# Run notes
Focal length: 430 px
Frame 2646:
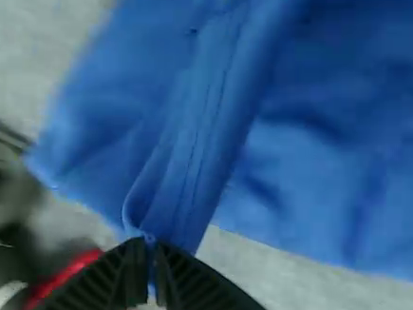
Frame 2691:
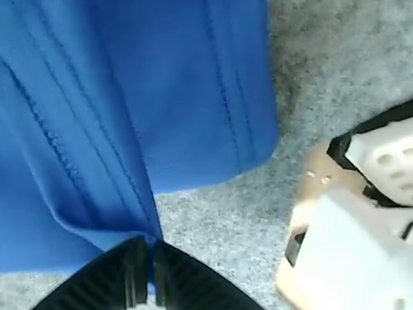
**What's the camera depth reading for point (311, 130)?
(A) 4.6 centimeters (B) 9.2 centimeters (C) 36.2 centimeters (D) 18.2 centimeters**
D

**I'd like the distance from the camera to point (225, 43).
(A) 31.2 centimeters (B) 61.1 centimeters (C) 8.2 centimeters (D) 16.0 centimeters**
D

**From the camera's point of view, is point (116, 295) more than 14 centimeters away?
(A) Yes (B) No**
B

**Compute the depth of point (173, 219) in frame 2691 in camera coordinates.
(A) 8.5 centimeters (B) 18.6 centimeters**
B

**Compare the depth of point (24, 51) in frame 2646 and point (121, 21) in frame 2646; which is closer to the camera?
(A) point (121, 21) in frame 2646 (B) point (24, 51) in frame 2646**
A

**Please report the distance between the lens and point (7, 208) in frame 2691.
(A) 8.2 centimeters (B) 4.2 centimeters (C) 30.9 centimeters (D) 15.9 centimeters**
D

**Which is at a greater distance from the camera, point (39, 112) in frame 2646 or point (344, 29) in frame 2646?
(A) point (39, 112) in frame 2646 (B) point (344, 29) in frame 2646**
A

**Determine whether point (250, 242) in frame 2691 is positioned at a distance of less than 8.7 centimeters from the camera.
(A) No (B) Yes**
A

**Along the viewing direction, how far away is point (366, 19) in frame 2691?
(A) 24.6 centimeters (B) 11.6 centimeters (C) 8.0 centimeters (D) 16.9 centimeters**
D

